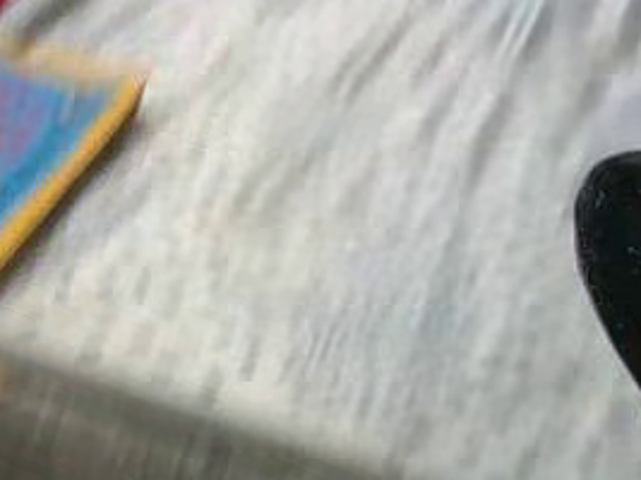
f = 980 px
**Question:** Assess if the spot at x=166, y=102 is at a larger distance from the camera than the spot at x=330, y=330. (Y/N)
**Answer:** Y

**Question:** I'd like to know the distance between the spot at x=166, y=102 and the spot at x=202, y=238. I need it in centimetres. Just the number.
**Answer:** 11.4

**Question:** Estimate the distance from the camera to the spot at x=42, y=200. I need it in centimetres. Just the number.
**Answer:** 40.0

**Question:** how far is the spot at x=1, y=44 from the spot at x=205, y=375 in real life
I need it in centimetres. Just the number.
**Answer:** 25.8

